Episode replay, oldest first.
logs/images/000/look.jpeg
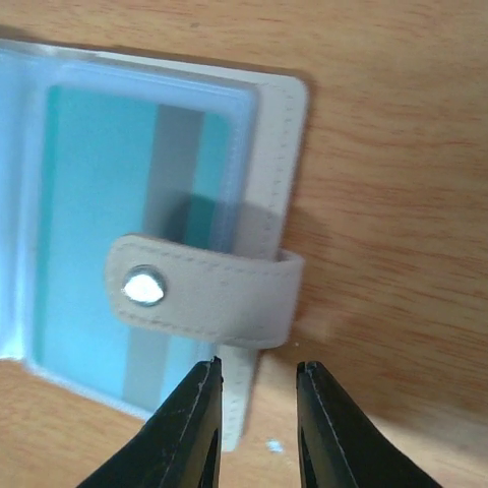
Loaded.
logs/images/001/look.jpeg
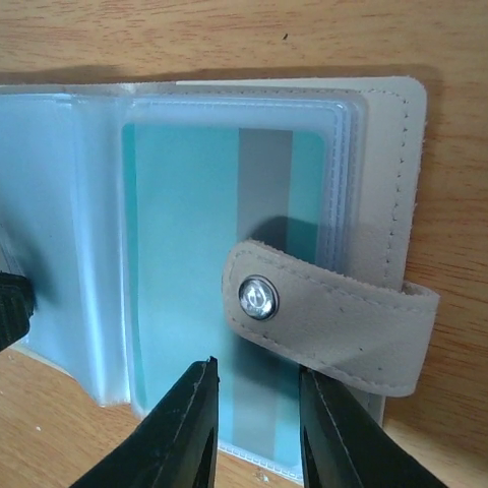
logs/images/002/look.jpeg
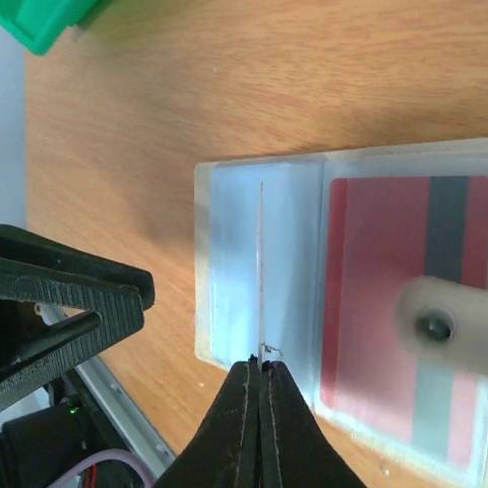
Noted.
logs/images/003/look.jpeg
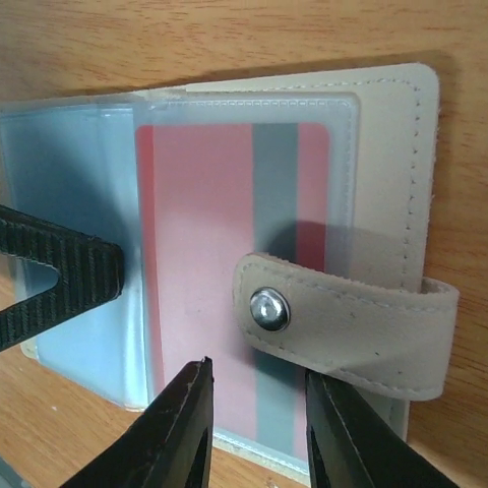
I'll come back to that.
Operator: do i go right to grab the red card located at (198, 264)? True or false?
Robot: false
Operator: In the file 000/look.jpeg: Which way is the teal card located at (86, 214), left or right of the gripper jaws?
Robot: left
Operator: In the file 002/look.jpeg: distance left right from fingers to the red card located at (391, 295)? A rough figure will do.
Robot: right: 0.04m
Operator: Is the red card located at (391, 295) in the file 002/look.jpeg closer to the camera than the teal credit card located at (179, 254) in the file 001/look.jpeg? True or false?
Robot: false
